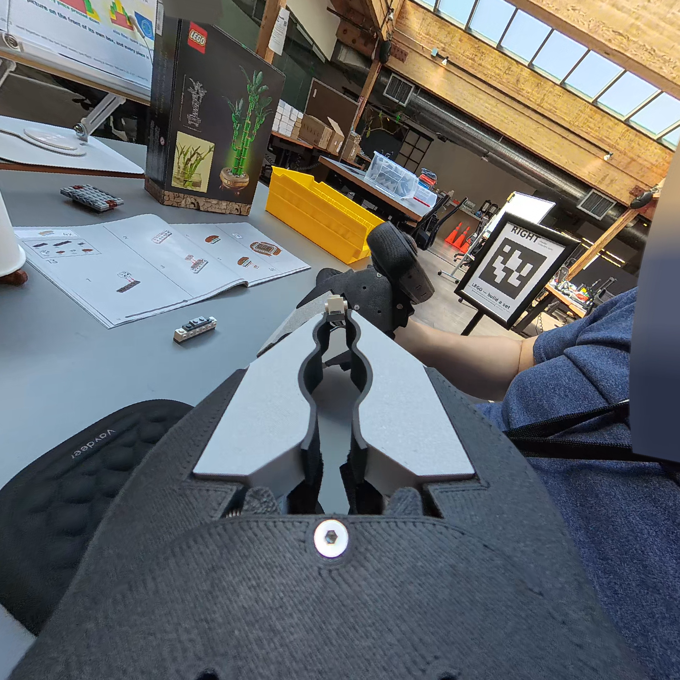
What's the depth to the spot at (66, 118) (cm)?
244.1 cm

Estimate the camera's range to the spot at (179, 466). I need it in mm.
66 mm

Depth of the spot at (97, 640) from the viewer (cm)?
4.0 cm

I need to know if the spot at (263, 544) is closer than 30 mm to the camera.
no

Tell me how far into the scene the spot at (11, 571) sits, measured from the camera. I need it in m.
0.129 m

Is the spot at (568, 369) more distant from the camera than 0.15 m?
yes

